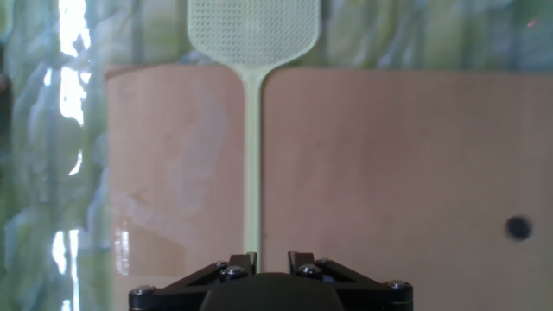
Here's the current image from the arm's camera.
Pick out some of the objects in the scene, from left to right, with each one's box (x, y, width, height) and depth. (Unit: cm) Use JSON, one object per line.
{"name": "brown cardboard sheet", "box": [106, 65, 447, 246], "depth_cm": 31.5}
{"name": "black round object", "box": [506, 216, 26, 25], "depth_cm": 31.8}

